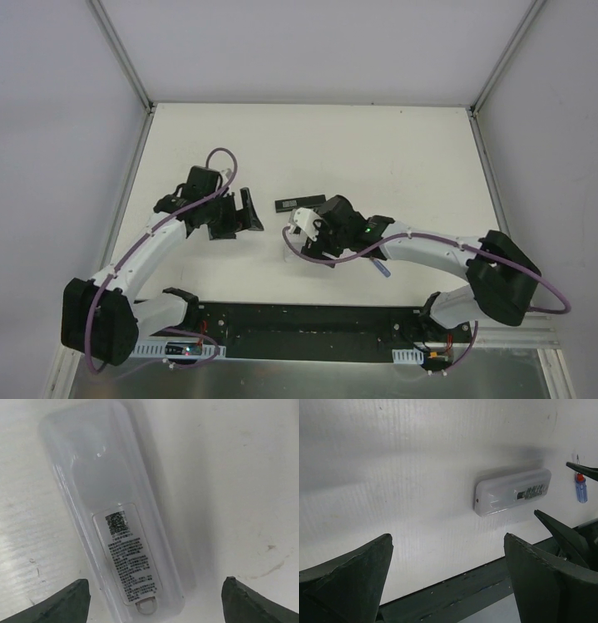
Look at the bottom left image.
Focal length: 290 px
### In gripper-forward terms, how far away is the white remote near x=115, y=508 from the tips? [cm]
3.3 centimeters

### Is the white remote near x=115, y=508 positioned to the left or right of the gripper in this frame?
Left

